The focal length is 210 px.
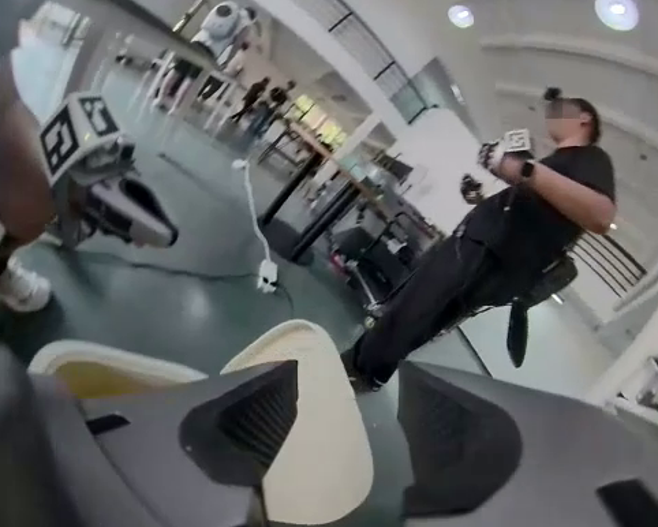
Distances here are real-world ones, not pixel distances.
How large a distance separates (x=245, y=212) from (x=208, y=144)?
1267 millimetres

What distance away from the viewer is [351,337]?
132.9 centimetres

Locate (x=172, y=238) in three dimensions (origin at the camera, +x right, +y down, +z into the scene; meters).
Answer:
(-0.165, -0.026, 0.189)

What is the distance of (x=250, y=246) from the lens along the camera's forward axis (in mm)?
1269

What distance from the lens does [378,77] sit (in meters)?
3.809

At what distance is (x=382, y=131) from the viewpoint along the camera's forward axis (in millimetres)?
4935

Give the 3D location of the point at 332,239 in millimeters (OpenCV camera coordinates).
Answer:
(36, -265, 2250)

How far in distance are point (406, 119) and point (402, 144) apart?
101.2cm

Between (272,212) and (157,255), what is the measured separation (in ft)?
3.220

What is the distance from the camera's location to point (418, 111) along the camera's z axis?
4.474 m

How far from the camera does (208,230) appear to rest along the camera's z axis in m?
1.081

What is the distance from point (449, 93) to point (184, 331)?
7222 mm

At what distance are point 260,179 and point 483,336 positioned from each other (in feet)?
16.607

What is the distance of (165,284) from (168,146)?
1.413m

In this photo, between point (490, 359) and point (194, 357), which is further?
point (490, 359)

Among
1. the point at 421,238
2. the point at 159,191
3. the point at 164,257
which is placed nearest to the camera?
the point at 164,257

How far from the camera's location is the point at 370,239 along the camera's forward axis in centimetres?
187.3

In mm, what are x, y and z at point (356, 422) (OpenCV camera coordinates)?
(19, 117, 128)

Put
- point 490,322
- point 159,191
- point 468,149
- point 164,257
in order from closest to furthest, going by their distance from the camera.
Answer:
point 164,257, point 159,191, point 468,149, point 490,322

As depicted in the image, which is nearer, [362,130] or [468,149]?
[468,149]

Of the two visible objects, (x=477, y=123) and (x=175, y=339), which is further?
(x=477, y=123)

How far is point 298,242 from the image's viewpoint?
1814 mm

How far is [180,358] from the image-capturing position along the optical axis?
555 mm
